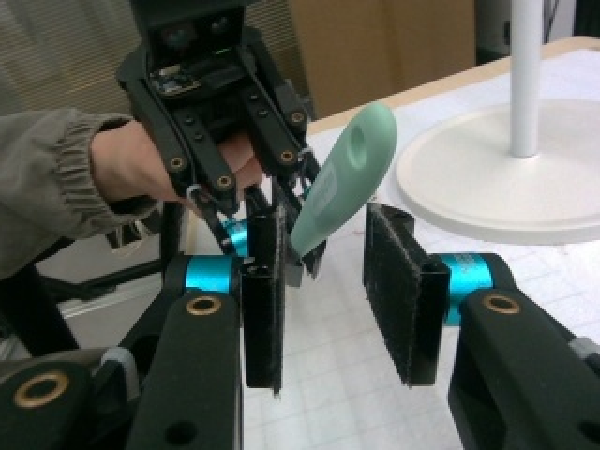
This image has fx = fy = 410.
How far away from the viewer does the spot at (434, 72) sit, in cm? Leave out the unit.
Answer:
189.9
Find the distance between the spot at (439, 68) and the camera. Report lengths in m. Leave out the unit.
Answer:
1.893
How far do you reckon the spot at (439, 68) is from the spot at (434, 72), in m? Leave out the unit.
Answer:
0.029
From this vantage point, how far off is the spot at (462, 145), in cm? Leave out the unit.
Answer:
38.0
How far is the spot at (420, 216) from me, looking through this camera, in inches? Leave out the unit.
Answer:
12.9
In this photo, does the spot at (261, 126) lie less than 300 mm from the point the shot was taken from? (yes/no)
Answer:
yes
